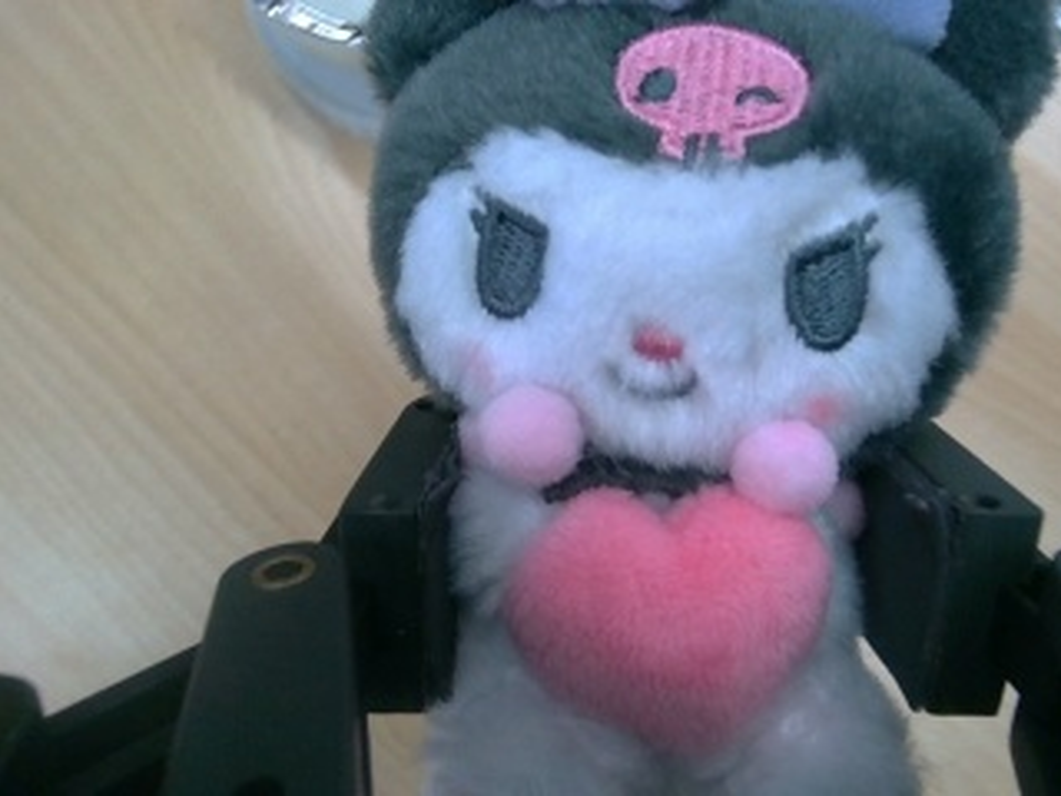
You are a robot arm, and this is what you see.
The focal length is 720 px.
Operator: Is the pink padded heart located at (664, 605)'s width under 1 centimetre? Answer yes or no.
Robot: no
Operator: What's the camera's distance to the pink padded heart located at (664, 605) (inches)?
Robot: 2.7 inches
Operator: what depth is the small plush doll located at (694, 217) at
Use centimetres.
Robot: 6.9 centimetres
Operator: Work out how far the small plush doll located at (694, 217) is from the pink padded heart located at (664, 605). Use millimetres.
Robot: 37 millimetres
